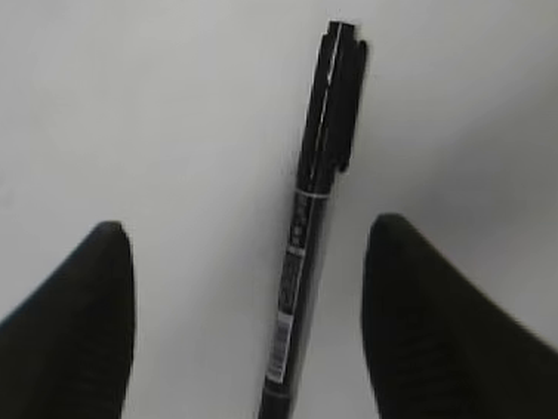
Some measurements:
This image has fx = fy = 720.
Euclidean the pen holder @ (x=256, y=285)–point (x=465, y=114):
not in frame
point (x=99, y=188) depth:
22.4 centimeters
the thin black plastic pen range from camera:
21.1 centimeters
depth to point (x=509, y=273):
21.6 centimeters
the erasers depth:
erasers not visible
